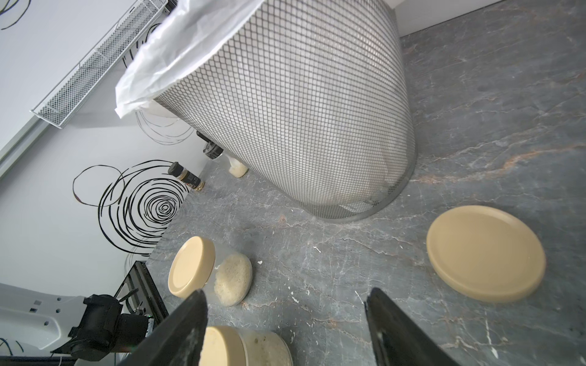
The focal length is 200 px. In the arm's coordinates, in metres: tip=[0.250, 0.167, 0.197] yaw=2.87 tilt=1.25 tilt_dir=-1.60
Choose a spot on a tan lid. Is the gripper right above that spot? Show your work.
Tan lid: at (485, 250)
Where the gripper would land: (394, 339)
Gap right in the picture ≈ 0.105 m
Gap up in the picture ≈ 0.057 m
Picture right, in the arm's axes = (cos(yaw), sin(yaw)) = (cos(2.87), sin(2.87)) = (-0.963, 0.268)
Picture up, in the arm's axes = (-sin(yaw), cos(yaw)) = (-0.268, -0.963)
Move = gap right × picture right + gap up × picture up = 0.105 × (-0.963, 0.268) + 0.057 × (-0.268, -0.963) = (-0.116, -0.027) m
New position = tip + move = (0.250, 0.167) + (-0.116, -0.027) = (0.134, 0.140) m
Distance to move = √((-0.116)² + (-0.027)²) = 0.119 m
Lined up (within 0.02 m)? 0.119 ≥ 0.02, so no
